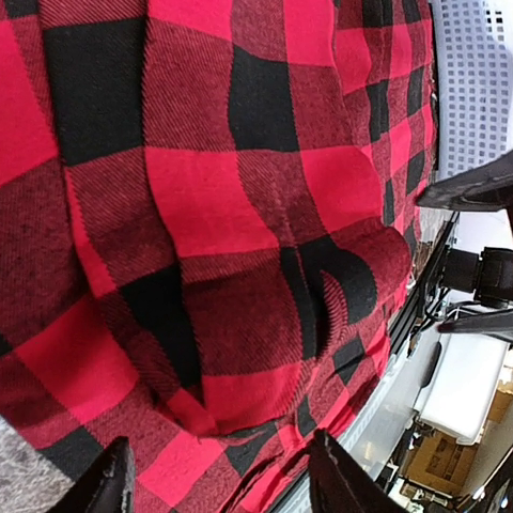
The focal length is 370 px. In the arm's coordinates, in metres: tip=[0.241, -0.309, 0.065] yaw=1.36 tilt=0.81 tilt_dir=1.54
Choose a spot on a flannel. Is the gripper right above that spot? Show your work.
Flannel: at (149, 211)
Spot straight below the gripper: (200, 437)
Gap right in the picture ≈ 0.010 m (measured parallel to the ground, though from here the point appears left of the landing spot)
Gap up in the picture ≈ 0.062 m
Picture right, in the arm's axes = (cos(yaw), sin(yaw)) = (cos(1.36), sin(1.36)) = (0.209, 0.978)
Picture up, in the arm's axes = (-sin(yaw), cos(yaw)) = (-0.978, 0.209)
Move = gap right * picture right + gap up * picture up = 0.010 * (0.209, 0.978) + 0.062 * (-0.978, 0.209) = (-0.059, 0.023) m
Target = tip + move = (0.241, -0.309) + (-0.059, 0.023) = (0.182, -0.286) m
Length of the move = sqrt((-0.059)^2 + 0.023^2) = 0.063 m
Lined up (within 0.02 m)? 0.063 >= 0.02, so no
